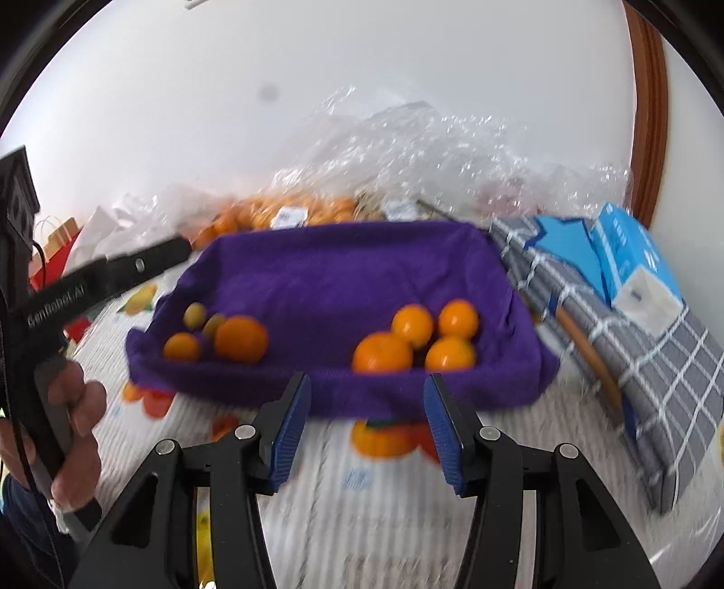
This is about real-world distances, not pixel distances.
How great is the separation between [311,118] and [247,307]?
0.319 m

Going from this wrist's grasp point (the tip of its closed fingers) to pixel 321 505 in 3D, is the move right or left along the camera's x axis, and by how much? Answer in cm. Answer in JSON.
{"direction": "left", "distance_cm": 2.8}

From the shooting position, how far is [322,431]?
17.3 centimetres

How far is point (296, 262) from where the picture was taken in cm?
32.0

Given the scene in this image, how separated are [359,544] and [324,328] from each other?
17.3 centimetres

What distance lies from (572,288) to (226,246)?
38.1cm

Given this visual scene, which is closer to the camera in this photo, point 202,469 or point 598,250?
point 202,469

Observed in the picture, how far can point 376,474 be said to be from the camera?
15.0 cm

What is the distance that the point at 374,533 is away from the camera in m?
0.121

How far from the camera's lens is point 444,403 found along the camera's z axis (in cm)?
9.3

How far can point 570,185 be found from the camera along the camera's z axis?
339 mm

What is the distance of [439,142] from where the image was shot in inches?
13.71

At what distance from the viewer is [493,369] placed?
0.156 m

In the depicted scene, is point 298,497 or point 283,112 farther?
point 283,112

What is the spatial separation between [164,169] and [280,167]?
0.935ft

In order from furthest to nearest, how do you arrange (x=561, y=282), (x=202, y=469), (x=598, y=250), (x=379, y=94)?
(x=379, y=94), (x=598, y=250), (x=561, y=282), (x=202, y=469)

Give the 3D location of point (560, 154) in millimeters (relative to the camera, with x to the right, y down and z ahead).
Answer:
(335, -266, 341)

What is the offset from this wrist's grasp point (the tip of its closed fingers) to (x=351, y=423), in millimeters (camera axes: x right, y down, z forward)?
(-12, 41, 47)

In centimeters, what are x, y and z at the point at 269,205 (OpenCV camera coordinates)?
(-15.5, -16.2, 39.9)

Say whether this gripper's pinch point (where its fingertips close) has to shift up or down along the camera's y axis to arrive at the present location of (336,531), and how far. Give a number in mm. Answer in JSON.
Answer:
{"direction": "down", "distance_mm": 92}

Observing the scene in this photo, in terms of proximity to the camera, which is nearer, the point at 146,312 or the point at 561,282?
the point at 561,282

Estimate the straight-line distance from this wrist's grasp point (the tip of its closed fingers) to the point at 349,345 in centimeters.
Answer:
9.4

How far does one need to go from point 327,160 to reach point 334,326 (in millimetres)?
289

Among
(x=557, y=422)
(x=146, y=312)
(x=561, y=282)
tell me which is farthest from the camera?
(x=146, y=312)

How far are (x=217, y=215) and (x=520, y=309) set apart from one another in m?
0.433

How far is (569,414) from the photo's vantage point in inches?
6.15

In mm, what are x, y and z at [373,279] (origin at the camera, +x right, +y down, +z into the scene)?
(6, -29, 283)
